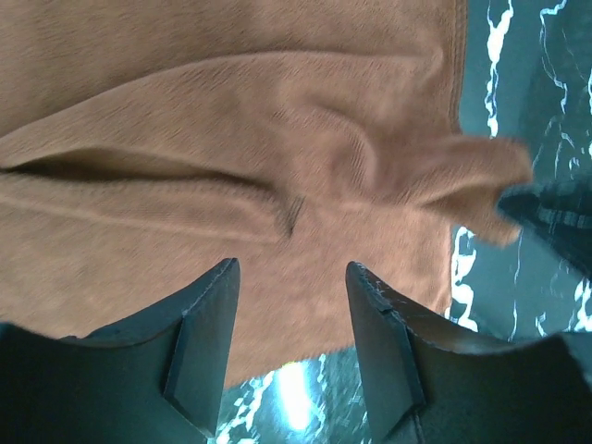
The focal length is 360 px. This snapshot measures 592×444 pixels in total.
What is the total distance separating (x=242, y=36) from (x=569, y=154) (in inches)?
9.69

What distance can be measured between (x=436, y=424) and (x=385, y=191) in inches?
5.55

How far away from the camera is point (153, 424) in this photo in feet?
0.231

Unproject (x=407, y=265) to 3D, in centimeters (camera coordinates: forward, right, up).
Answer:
(26.0, 7.9, -2.9)

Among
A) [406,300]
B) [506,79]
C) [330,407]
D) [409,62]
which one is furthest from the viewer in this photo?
[330,407]

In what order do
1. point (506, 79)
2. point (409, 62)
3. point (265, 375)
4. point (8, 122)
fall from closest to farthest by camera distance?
point (8, 122) < point (409, 62) < point (506, 79) < point (265, 375)

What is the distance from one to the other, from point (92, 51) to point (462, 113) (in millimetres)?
209

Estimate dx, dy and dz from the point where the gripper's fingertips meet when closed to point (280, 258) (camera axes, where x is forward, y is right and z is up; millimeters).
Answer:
(81, -9, -2)

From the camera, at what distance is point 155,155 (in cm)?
16.9

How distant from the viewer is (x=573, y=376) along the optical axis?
0.112 feet

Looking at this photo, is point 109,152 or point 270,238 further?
point 270,238

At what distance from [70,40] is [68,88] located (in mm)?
21

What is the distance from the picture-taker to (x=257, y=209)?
0.690 feet

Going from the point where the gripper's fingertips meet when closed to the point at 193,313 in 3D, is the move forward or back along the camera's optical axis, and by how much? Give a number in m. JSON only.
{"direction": "back", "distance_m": 0.059}

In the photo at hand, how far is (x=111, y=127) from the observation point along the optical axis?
0.151 m

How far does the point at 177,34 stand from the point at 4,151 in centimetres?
9.2

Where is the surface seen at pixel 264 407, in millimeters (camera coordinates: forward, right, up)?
(281, -26, -143)

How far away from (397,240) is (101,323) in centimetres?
19.8

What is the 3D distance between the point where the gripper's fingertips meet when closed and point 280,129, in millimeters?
80

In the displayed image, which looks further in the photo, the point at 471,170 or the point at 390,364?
the point at 471,170

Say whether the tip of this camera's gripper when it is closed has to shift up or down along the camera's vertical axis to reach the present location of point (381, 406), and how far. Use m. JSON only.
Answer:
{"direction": "down", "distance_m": 0.028}

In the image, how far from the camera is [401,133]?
0.691 feet

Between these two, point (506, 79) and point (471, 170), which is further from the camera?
point (506, 79)

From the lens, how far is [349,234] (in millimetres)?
238

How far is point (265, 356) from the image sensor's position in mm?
259

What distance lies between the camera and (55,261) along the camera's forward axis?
19.8cm

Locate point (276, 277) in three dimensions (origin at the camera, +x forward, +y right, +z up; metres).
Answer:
(0.236, -0.014, -0.034)
